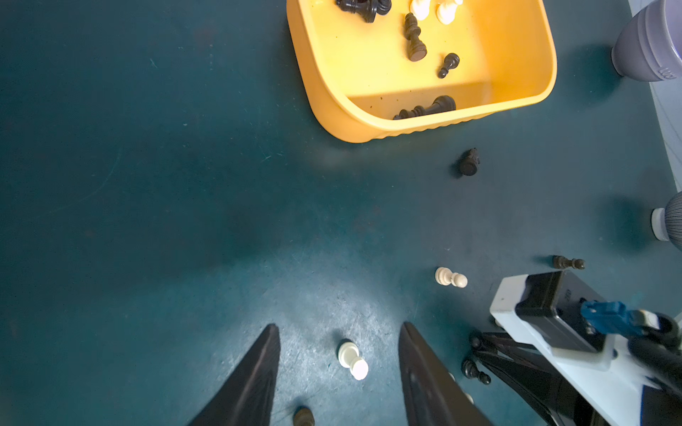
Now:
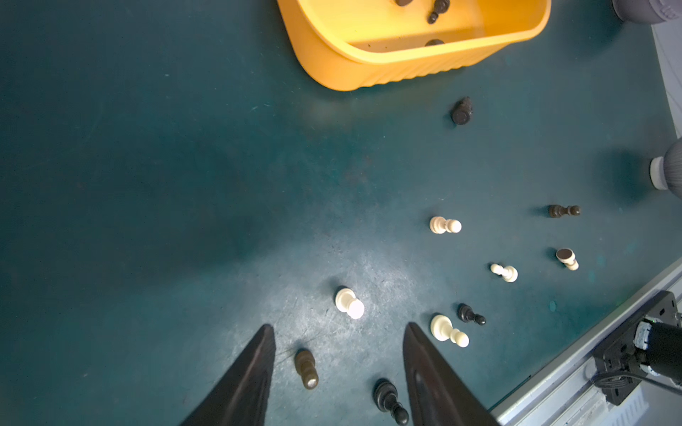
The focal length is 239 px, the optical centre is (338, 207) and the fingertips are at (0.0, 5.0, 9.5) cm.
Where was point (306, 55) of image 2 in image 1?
[322, 112]
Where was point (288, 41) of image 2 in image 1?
[305, 95]
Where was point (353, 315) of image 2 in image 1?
[356, 376]
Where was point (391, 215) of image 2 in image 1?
[397, 265]
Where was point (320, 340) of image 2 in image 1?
[320, 397]
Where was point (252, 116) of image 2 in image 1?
[265, 165]
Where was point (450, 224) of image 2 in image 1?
[456, 278]
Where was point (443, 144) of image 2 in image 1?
[449, 194]
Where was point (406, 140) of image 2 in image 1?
[414, 189]
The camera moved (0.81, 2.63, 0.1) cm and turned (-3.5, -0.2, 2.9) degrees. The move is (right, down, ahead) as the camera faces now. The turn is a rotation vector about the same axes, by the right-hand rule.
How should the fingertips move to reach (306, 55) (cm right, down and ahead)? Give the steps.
Same point in image 1: (322, 112)
Lens distortion: small, but non-square pixels can throw off triangulation
Depth ≈ 17.1 cm
Right of the camera ≈ -2.2 cm
Down from the camera ≈ -10.2 cm
From the fingertips = (right, down, depth) - fingertips = (-2.2, -10.2, 17.1) - (0.0, 5.0, 9.5) = (-2.2, -15.2, 7.6) cm
Would the fingertips close on that exact spot? no
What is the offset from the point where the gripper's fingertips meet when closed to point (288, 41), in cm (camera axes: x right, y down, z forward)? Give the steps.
Same point in image 1: (305, 95)
Lens distortion: small, but non-square pixels can throw off triangulation
Depth ≈ 19.7 cm
Right of the camera ≈ -4.0 cm
Down from the camera ≈ -12.8 cm
From the fingertips = (right, down, depth) - fingertips = (-4.0, -12.8, 19.7) - (0.0, 5.0, 9.5) = (-4.0, -17.8, 10.2) cm
Would the fingertips close on that exact spot? no
